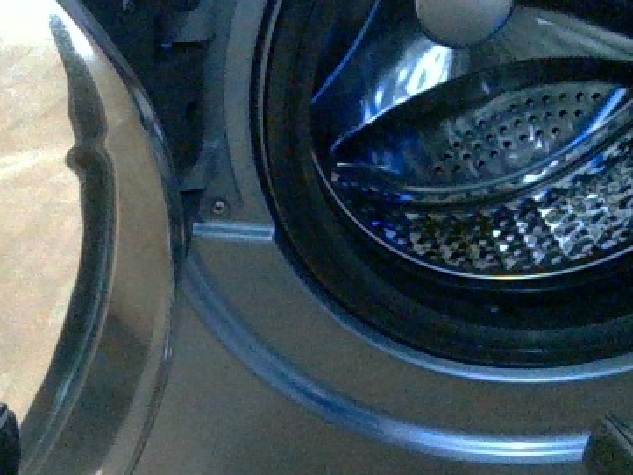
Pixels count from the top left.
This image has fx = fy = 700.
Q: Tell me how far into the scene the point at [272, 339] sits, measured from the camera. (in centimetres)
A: The point at [272, 339] sits about 50.4 cm away.
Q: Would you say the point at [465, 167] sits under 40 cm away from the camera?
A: nope
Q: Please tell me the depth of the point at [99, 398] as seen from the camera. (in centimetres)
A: I'd say 30.0 cm.
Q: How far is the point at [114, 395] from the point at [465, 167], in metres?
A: Approximately 0.672 m.
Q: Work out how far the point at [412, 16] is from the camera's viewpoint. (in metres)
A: That's 0.839 m.
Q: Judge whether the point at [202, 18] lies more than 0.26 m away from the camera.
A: yep
